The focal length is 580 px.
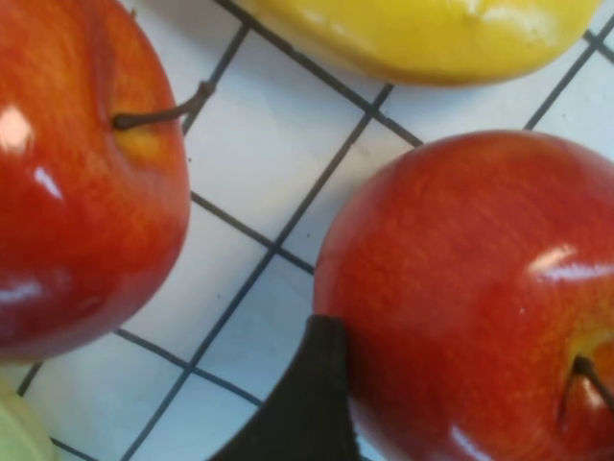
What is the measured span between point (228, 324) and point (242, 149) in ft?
0.182

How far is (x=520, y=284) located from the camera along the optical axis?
9.4cm

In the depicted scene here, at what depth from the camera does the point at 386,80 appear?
129 mm

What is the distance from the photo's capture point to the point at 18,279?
9.7 centimetres

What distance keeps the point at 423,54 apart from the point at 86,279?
7.9 centimetres

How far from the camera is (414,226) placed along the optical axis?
0.336ft

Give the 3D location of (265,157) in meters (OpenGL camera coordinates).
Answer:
(-0.010, 0.022, -0.160)

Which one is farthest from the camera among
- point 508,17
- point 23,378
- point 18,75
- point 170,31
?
point 23,378

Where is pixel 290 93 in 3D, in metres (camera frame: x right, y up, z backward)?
(-0.003, 0.038, -0.153)

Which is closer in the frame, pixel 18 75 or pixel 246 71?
pixel 18 75

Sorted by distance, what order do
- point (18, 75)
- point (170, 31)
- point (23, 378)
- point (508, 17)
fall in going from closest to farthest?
point (18, 75), point (508, 17), point (170, 31), point (23, 378)

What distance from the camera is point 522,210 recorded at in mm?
97

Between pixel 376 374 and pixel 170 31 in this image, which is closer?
pixel 376 374

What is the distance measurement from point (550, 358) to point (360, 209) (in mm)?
43

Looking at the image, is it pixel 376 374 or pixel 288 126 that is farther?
pixel 288 126

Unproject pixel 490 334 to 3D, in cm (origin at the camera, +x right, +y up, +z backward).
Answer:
(3.0, -1.6, -9.4)

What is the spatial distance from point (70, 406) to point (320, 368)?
12.9 cm

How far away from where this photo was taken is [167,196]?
12.2 cm

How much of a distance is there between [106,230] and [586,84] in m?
0.127

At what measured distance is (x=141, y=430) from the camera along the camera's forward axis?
19.4 centimetres

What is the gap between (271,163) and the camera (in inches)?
6.31

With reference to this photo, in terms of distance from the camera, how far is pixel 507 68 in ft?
0.410
